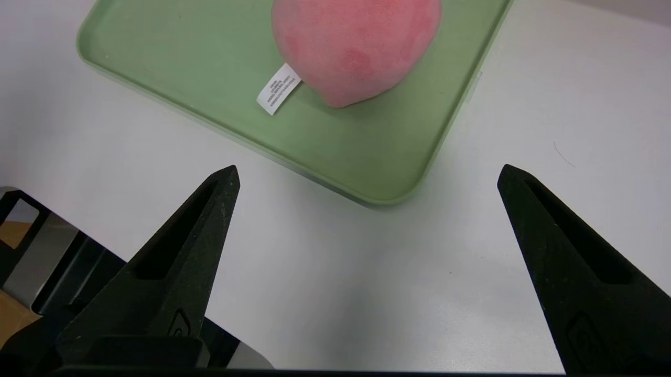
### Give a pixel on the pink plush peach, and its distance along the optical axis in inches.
(357,41), 9 inches

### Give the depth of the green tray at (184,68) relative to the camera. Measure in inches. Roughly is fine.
13

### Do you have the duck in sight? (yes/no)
No.

